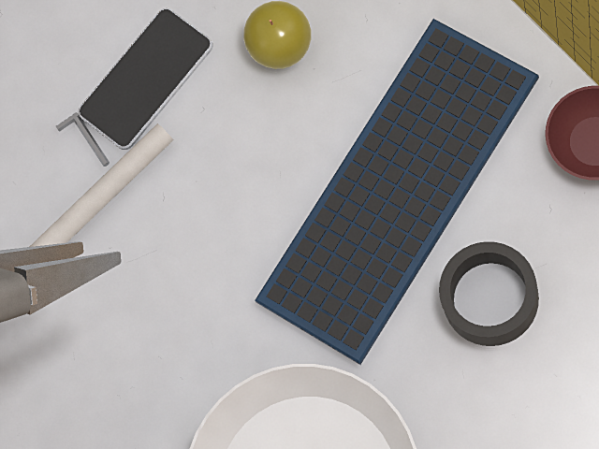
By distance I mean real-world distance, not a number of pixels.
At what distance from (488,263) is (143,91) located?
16.59 inches

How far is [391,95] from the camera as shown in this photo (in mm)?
2037

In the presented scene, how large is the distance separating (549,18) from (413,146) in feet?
1.987

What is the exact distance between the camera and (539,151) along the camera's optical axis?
201.1 centimetres

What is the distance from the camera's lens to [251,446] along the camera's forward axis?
1977 millimetres

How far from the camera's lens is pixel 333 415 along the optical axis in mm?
1971

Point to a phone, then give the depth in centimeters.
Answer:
(145, 79), 209.3 centimeters

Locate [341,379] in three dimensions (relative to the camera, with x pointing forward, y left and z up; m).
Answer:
(1.946, -0.042, -0.157)

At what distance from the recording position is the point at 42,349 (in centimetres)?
204.3

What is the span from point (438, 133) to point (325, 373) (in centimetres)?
28.2

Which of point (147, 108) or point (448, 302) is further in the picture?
point (147, 108)

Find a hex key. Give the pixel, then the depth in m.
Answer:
(86, 135), 2.089 m

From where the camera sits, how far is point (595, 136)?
2001mm

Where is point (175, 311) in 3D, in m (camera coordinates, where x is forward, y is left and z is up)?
(2.030, 0.131, -0.091)

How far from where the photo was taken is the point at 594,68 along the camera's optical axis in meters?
2.549

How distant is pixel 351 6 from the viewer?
2085 millimetres

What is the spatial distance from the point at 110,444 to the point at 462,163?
1.543 ft
